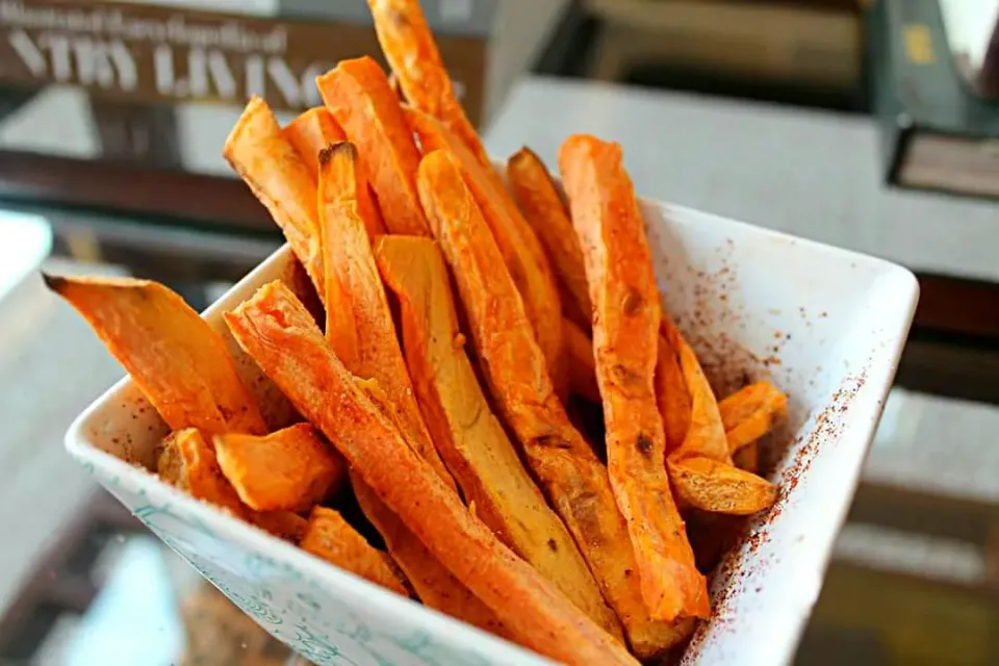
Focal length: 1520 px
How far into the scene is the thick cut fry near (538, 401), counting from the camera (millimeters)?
~265 millimetres.
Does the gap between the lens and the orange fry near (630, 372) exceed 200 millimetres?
Yes.
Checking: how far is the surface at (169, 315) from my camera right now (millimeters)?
~243 millimetres.
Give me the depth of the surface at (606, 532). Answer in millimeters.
~255 millimetres.
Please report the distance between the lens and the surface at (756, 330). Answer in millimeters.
~303 millimetres.
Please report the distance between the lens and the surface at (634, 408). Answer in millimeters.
~264 millimetres.
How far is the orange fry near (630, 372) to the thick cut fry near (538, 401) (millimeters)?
~17 millimetres.
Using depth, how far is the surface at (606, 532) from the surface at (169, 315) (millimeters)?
~80 millimetres.
